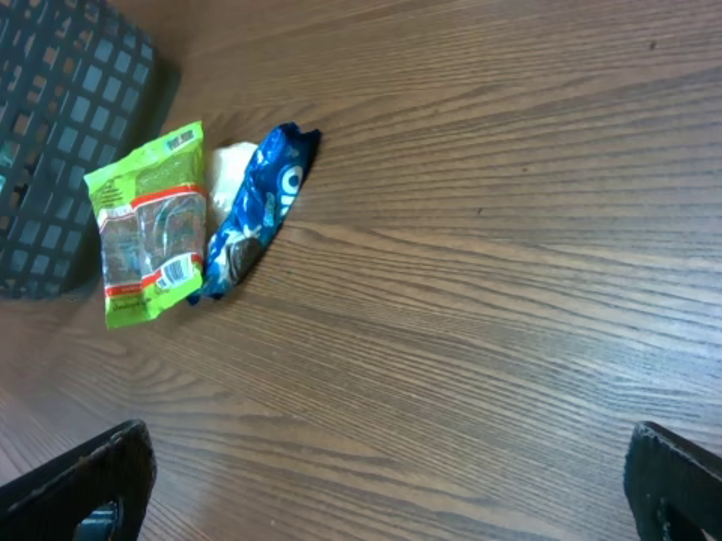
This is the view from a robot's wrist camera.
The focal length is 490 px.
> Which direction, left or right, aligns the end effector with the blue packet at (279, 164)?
left
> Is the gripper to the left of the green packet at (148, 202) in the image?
no
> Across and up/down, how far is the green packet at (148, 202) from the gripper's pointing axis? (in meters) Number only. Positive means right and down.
[-0.229, 0.063]
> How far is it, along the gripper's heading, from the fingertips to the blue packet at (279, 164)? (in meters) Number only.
0.358
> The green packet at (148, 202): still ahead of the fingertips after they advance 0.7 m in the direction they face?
no
